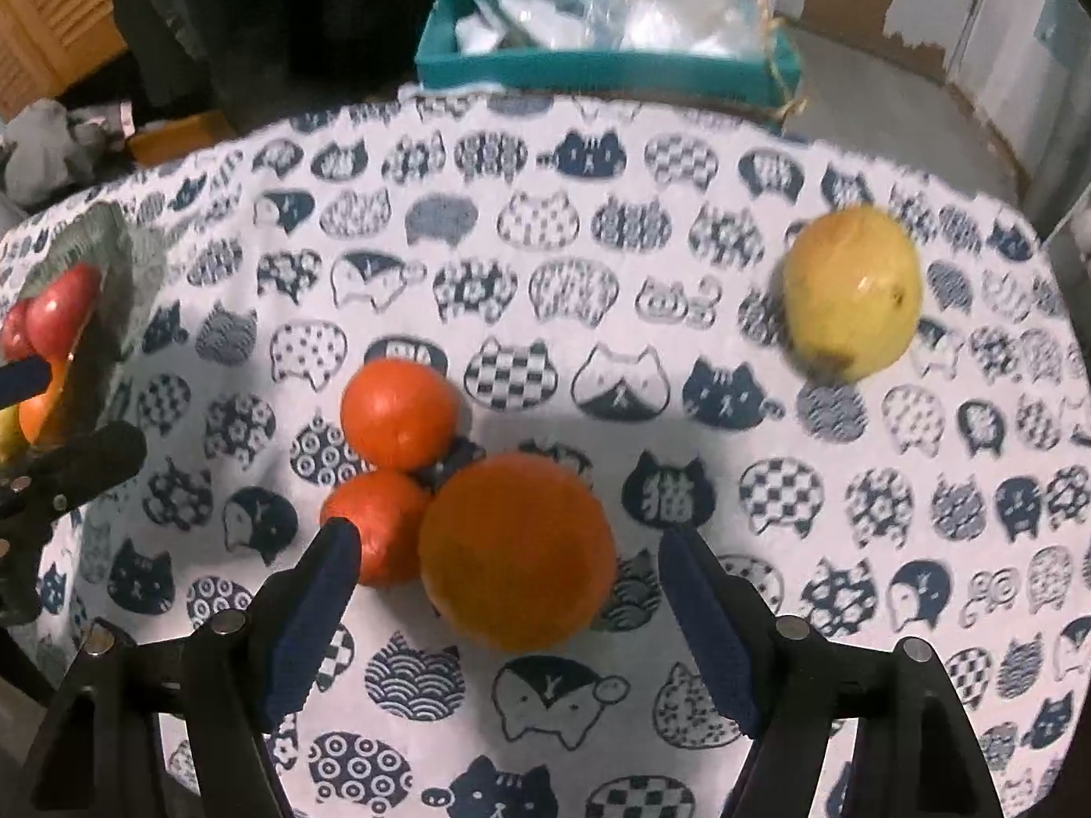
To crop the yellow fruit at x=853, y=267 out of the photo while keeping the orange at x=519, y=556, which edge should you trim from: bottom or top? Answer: top
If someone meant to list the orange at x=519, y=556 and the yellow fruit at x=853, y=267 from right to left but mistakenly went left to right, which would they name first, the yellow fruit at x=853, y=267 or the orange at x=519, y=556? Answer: the orange
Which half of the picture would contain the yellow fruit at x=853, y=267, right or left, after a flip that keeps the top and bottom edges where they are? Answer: left
